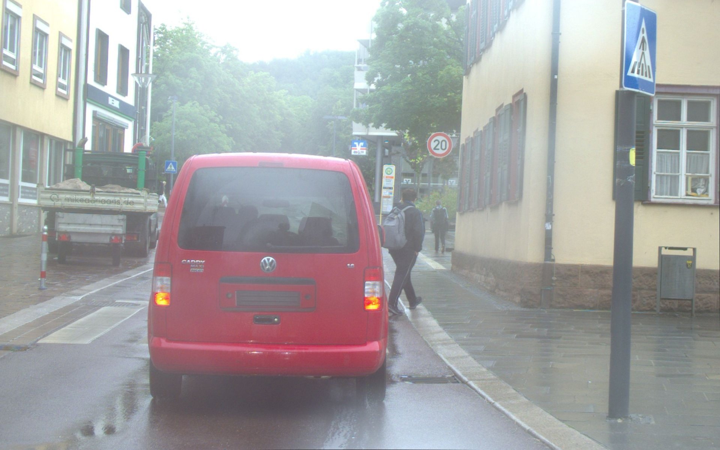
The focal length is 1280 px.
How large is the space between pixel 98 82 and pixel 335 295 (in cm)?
3513

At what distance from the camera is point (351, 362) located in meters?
8.52

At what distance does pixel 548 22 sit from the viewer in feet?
59.6

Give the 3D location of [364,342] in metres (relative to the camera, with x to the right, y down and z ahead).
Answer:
(0.05, 0.81, 8.64)

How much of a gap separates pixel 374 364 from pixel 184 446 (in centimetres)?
142

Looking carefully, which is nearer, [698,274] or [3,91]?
[698,274]

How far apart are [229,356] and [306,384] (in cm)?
55

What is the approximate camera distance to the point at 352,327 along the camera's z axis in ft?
28.3

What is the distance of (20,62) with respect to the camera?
34.1m

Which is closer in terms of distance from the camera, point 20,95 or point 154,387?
point 154,387

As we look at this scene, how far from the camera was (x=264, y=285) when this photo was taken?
8.55m

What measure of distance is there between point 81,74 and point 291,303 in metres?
34.0

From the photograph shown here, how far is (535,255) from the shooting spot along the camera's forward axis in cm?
1824

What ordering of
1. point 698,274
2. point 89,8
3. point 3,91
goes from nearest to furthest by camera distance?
point 698,274, point 3,91, point 89,8

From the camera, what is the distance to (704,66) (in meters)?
18.1

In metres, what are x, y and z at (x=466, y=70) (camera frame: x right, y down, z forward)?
(2.81, -3.86, 33.20)

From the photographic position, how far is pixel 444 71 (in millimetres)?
34988

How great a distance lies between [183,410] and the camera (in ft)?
28.8

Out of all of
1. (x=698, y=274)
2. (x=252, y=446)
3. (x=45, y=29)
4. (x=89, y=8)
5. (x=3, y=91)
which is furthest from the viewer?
(x=89, y=8)

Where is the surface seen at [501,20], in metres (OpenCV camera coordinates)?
(2.75, -3.81, 24.62)

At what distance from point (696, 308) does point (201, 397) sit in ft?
34.7

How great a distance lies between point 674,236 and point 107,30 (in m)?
29.3

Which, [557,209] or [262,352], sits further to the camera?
[557,209]
